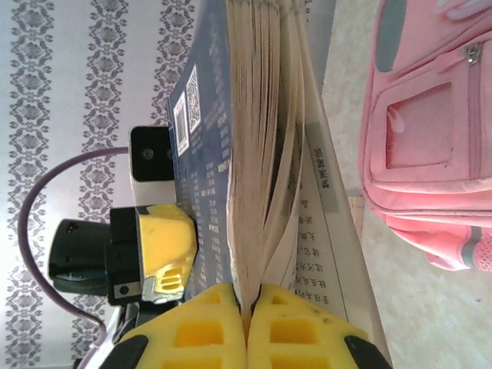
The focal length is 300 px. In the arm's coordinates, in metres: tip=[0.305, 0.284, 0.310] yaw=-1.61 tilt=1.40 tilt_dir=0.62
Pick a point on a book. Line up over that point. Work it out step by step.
Book: pixel (260, 188)
Where the gripper would land: (340, 303)
Error right in the picture ≈ 0.022 m, after correcting for the viewing angle (in raw pixels, the point is left of the landing spot)
Error up in the picture ≈ 0.029 m
Picture right, in the arm's axes = (cos(yaw), sin(yaw)) = (cos(-1.61), sin(-1.61)) = (-0.039, -0.999)
Picture up, in the arm's axes = (-sin(yaw), cos(yaw)) = (0.999, -0.039)
Move = error right × picture right + error up × picture up = 0.022 × (-0.039, -0.999) + 0.029 × (0.999, -0.039) = (0.028, -0.023) m
Target = tip + move = (0.305, 0.284) + (0.028, -0.023) = (0.333, 0.261) m
Distance to move = √(0.028² + (-0.023)²) = 0.036 m
Lined up before moving (within 0.02 m)? 0.036 ≥ 0.02, so no
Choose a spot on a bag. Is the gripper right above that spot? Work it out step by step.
Bag: pixel (426, 151)
Where the gripper would land: (340, 303)
Error right in the picture ≈ -0.068 m, after correcting for the viewing angle (in raw pixels, the point is right of the landing spot)
Error up in the picture ≈ 0.126 m
Picture right, in the arm's axes = (cos(yaw), sin(yaw)) = (cos(-1.61), sin(-1.61)) = (-0.039, -0.999)
Picture up, in the arm's axes = (-sin(yaw), cos(yaw)) = (0.999, -0.039)
Move = error right × picture right + error up × picture up = -0.068 × (-0.039, -0.999) + 0.126 × (0.999, -0.039) = (0.129, 0.063) m
Target = tip + move = (0.305, 0.284) + (0.129, 0.063) = (0.434, 0.347) m
Distance to move = √(0.129² + 0.063²) = 0.144 m
Lined up (within 0.02 m)? 0.144 ≥ 0.02, so no
